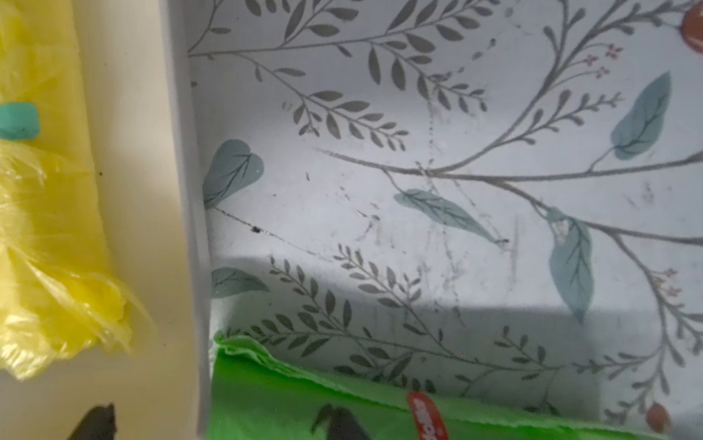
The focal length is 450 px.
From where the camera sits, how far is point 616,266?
0.199 metres

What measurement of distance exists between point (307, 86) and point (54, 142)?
9.0cm

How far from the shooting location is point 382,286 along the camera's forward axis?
183mm

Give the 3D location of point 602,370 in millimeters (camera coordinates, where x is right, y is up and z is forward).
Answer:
(86, -50, 203)

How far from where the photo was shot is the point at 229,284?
0.171m

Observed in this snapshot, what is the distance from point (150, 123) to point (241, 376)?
89 millimetres

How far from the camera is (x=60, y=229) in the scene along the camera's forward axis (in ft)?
0.384

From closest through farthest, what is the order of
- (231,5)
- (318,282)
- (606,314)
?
(231,5) → (318,282) → (606,314)

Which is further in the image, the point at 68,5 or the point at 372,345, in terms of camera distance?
the point at 372,345

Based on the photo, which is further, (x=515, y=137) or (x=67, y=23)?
(x=515, y=137)

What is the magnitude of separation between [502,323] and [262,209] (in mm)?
97

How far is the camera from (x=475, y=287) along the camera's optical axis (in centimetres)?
19.0

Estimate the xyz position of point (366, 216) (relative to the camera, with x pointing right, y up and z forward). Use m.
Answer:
(0.004, 0.002, 0.178)

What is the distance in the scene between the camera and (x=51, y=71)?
11.7 centimetres

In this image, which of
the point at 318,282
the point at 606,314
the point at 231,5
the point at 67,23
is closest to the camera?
the point at 67,23

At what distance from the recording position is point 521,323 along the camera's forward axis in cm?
19.5

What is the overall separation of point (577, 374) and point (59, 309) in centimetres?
18.4

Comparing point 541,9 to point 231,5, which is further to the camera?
point 541,9

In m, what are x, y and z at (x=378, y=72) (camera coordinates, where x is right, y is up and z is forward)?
(0.008, 0.051, 0.172)

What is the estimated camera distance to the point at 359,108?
0.566 feet

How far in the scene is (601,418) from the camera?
206 millimetres

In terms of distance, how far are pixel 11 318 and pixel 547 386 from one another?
188mm

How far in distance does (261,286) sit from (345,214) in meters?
0.041
